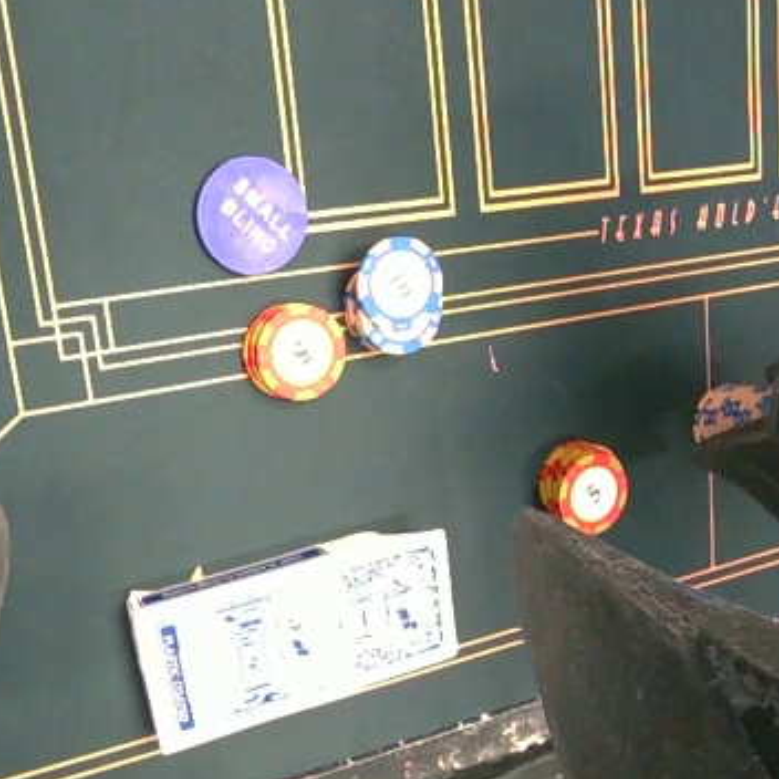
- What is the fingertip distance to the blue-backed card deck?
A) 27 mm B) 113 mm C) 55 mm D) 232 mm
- D)
